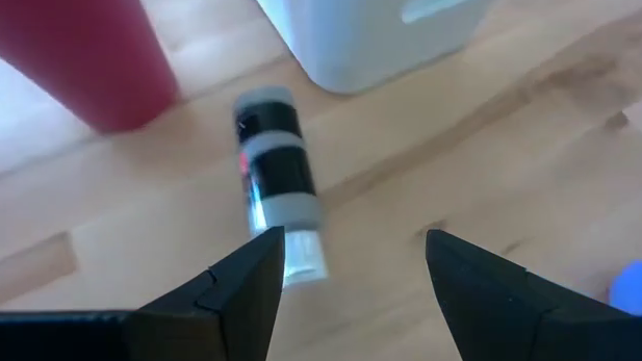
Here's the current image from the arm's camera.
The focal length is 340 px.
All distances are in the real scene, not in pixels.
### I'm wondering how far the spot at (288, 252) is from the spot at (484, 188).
The straight-line distance between the spot at (484, 188) and the spot at (288, 252) is 11.8 centimetres.

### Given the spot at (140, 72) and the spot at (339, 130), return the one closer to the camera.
Of the spot at (339, 130) and the spot at (140, 72), the one nearer the lens is the spot at (140, 72).

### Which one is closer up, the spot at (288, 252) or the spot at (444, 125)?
Out of the spot at (288, 252) and the spot at (444, 125), closest to the camera is the spot at (288, 252).

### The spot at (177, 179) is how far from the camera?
The camera's distance to the spot at (177, 179) comes out to 18.5 centimetres.

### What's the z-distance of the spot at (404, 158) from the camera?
The distance from the camera to the spot at (404, 158) is 19.4 centimetres.

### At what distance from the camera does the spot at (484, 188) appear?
The estimated depth of the spot at (484, 188) from the camera is 18.8 centimetres.

